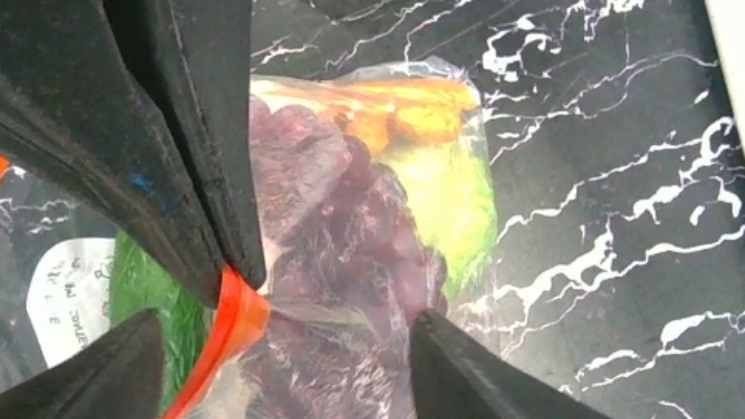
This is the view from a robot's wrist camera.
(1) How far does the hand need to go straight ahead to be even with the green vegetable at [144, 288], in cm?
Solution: 4 cm
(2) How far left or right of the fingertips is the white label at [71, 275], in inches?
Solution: left 5 in
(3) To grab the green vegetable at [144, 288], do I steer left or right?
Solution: left
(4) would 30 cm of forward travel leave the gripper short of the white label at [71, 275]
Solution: no
